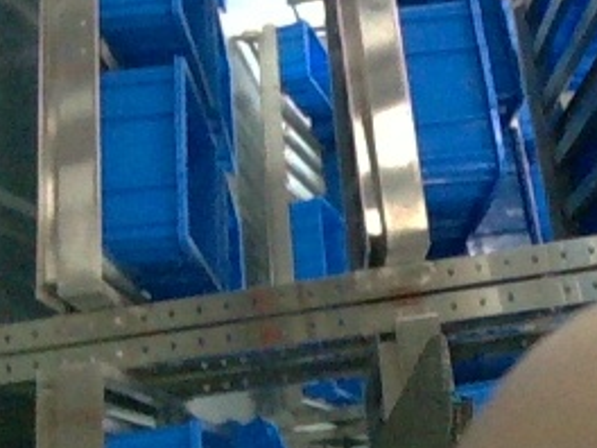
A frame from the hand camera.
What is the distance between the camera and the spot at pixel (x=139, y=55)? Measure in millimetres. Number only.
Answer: 1851
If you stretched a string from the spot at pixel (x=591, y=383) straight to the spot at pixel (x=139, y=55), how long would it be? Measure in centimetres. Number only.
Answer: 184.3
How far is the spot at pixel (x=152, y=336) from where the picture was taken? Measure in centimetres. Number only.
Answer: 168.9
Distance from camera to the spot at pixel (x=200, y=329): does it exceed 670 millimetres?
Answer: Yes
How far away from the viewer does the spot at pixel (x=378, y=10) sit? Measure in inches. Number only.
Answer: 64.4
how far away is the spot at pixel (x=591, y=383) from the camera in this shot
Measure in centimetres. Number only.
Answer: 7.3
